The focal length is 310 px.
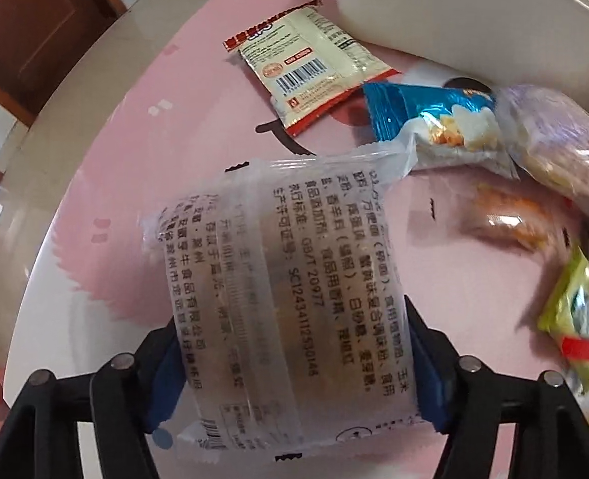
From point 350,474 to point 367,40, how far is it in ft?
0.746

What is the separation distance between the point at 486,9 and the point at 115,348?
0.249m

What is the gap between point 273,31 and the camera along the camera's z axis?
151mm

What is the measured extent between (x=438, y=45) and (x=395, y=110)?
0.063 metres

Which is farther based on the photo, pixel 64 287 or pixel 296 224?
pixel 64 287

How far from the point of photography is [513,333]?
112 millimetres

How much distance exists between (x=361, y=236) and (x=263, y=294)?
0.033 meters

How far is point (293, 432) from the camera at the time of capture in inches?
3.28

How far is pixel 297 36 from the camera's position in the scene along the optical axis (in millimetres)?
148

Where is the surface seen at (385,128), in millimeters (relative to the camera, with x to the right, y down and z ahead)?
(39, -47, 123)

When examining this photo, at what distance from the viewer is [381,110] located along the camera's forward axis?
12.5 centimetres

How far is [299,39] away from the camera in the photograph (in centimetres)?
14.8

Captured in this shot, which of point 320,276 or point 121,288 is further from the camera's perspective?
point 121,288

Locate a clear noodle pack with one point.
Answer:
(290,298)

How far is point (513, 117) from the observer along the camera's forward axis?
10.1 cm

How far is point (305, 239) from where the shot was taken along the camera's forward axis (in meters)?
0.090

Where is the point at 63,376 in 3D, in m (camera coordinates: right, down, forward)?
(-0.135, 0.084, 0.133)
